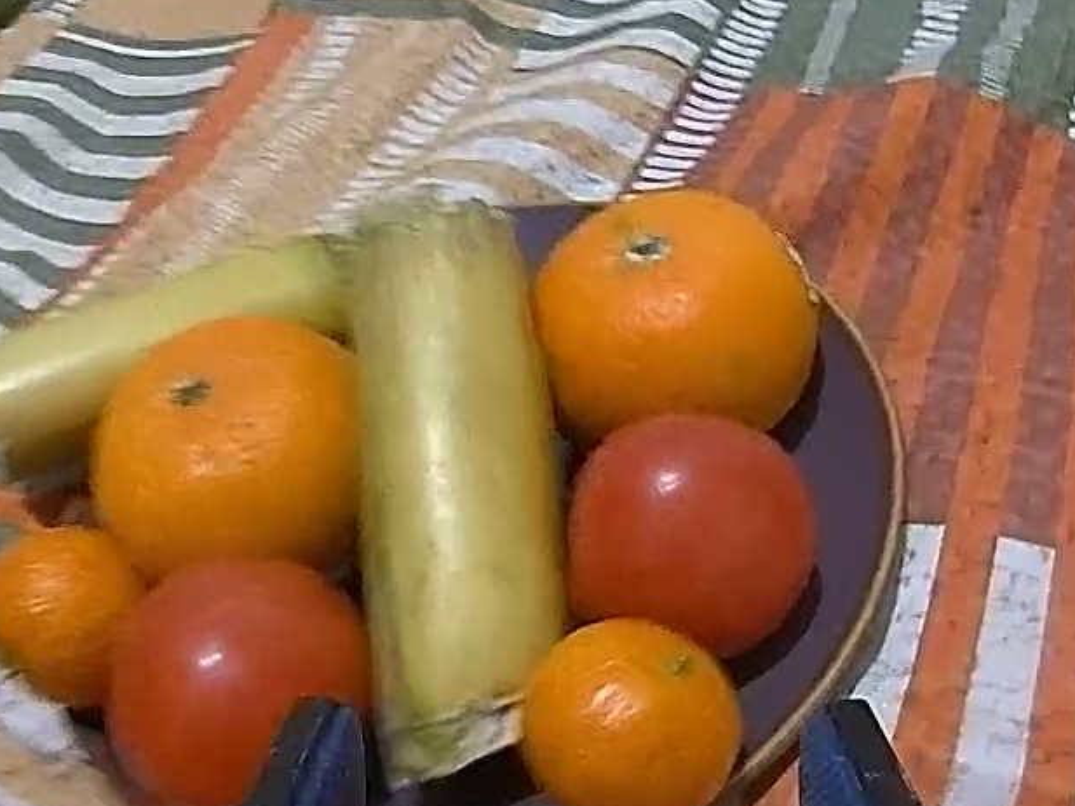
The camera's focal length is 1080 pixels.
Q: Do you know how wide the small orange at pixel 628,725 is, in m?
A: 0.034
